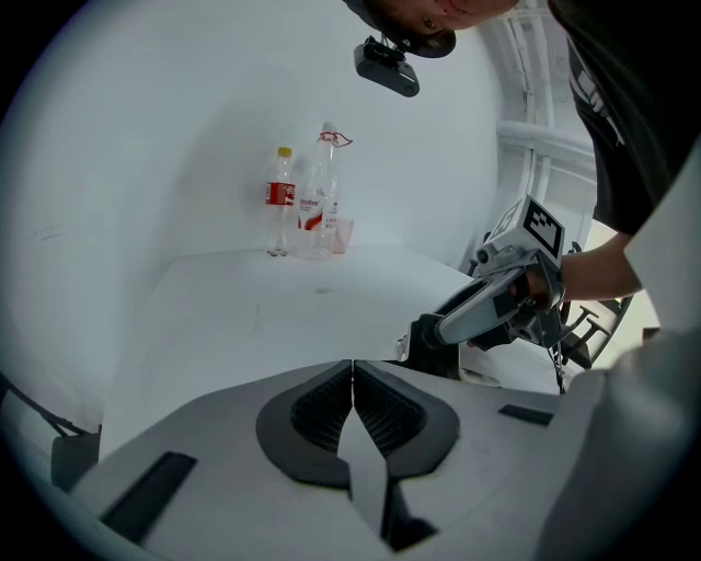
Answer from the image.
Q1. How far back from the lens is the spot at pixel (371, 162)? Give it in inches.
A1. 17.0

Q2. Depth to the spot at pixel (498, 317), please. Give it in inches.
A2. 4.5

Q3. How much is the distance from the pink cup at (341, 232) to the spot at pixel (254, 139)? Give it in inches.
A3. 12.0

Q4. Camera distance of the pink cup at (341, 232)? Give it in inches.
A4. 17.6

Q5. How far are the spot at pixel (498, 317) and the spot at pixel (311, 370) from each other? Give it in inches.
A5. 6.1

Q6. At what distance from the camera does the spot at pixel (395, 235) appear? Give it in inches.
A6. 25.7

Q7. Length of the straight line joining the spot at pixel (371, 162) and the spot at pixel (454, 240)? Give it in inches.
A7. 34.7

